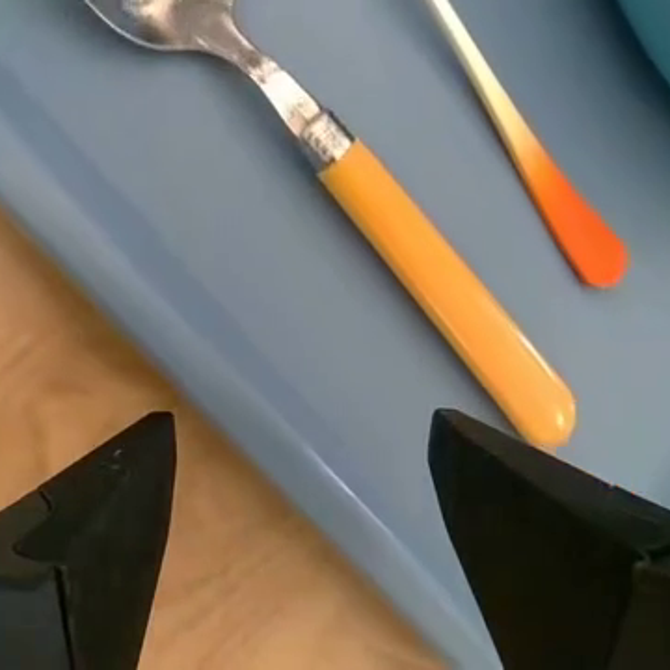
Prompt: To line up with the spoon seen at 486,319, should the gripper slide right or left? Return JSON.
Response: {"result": "right"}

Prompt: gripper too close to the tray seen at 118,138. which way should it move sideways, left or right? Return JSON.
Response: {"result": "right"}

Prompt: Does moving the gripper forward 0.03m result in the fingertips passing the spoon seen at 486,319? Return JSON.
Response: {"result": false}

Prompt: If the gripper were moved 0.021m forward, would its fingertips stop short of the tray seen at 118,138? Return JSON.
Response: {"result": true}

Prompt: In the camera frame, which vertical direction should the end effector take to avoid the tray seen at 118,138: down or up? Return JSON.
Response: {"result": "down"}

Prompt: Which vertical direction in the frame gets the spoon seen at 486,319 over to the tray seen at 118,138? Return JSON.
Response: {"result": "up"}

